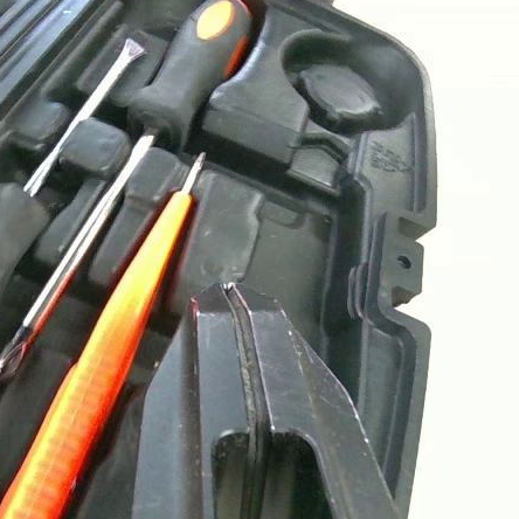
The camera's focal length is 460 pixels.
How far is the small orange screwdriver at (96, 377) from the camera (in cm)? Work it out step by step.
True size ≈ 1.3 cm
Edge pixels: (72, 366), (121, 390)
Apparent size = √((121 - 72)² + (390 - 366)²) = 55 px
Depth = focal length · true size / apparent size = 460 · 1.3 / 55 = 10.9 cm
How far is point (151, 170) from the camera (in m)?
0.140
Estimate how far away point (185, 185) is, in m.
0.145
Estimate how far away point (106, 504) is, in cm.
9.6
